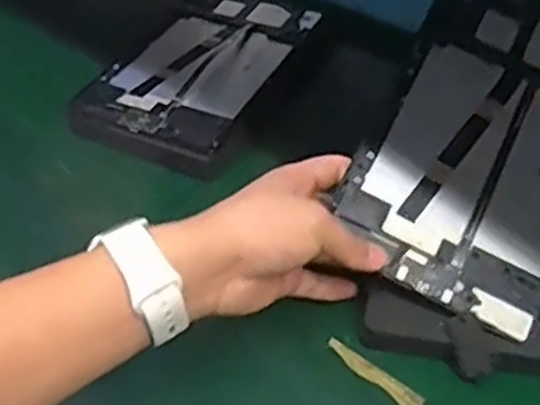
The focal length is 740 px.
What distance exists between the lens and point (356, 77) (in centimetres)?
79.4

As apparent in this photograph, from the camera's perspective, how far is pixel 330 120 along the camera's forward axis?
2.472 feet

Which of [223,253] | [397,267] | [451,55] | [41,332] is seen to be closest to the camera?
[41,332]

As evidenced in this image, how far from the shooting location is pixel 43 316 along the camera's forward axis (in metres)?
0.376

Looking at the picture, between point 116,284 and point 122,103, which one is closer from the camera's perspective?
point 116,284

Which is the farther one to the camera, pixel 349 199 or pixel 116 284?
pixel 349 199

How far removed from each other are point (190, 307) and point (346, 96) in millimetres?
411

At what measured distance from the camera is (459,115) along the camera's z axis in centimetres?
51.6

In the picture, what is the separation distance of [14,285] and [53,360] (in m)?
0.044

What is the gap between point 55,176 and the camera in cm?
63.2

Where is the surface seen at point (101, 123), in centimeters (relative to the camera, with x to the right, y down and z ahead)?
(-14.2, -6.7, 62.7)

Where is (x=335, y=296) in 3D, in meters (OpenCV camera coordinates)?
(0.045, 0.064, 0.513)

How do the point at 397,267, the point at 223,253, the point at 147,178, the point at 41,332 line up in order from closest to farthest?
the point at 41,332, the point at 223,253, the point at 397,267, the point at 147,178

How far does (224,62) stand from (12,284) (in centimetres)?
36.7

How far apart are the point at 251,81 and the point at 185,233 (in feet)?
0.984

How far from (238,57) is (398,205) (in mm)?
278

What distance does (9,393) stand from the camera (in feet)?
1.191

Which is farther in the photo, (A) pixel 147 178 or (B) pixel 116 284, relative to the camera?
(A) pixel 147 178

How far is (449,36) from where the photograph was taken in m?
0.533

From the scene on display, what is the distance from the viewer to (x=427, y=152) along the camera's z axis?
19.99 inches

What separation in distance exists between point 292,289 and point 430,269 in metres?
0.090

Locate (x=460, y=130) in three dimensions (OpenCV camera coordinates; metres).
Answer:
(0.132, -0.050, 0.513)

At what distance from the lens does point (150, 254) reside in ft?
1.316
